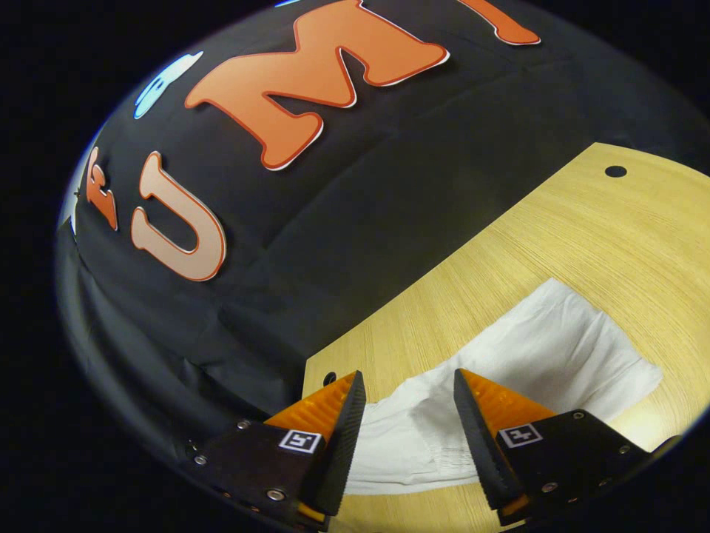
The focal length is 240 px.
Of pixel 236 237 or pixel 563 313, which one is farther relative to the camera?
pixel 236 237

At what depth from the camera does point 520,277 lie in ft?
1.027

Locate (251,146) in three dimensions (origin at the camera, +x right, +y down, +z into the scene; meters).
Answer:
(-0.179, -0.216, 0.313)

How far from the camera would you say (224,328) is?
604mm

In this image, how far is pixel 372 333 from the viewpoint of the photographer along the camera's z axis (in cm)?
53.6

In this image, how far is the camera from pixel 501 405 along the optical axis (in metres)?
0.078

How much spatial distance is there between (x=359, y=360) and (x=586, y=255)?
0.511 meters

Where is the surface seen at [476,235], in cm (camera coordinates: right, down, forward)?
(25.6, -7.9, 45.2)

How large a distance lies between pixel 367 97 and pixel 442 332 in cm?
45.9

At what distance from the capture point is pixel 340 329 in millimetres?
627

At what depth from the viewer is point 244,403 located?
0.704m

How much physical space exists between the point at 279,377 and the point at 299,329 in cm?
27.0

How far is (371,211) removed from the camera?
40.6cm

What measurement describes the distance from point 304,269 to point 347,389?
38.6 cm

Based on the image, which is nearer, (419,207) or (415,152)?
(415,152)

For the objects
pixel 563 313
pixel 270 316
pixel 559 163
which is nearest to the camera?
pixel 563 313

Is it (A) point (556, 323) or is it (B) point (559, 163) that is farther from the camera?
(B) point (559, 163)

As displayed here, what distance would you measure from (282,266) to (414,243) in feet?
0.905

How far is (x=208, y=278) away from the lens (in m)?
0.505

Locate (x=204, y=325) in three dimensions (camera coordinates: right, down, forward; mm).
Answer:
(-466, 189, 586)

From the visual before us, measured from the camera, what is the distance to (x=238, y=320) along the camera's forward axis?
1.960 feet

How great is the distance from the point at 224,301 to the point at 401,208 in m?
0.505

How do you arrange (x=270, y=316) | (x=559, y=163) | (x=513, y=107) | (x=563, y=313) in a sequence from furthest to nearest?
(x=270, y=316) → (x=559, y=163) → (x=513, y=107) → (x=563, y=313)
